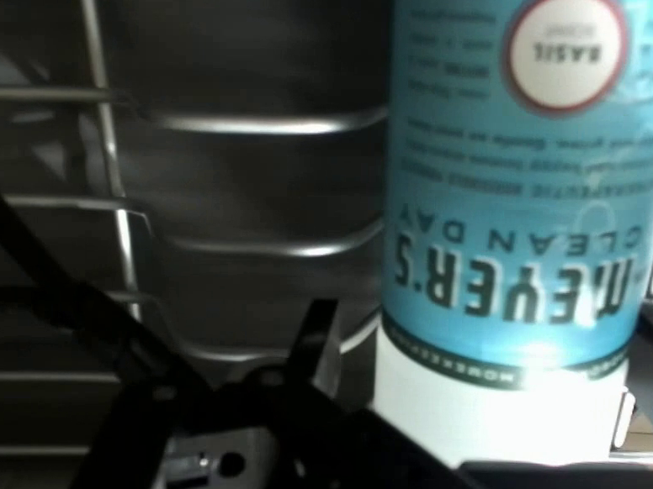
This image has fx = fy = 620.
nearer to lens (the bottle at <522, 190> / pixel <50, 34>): bottle at <522, 190>
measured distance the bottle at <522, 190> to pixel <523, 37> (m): 0.028
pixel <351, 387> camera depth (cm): 21.2
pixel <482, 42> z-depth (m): 0.110
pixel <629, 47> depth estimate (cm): 10.6
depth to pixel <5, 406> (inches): 8.5
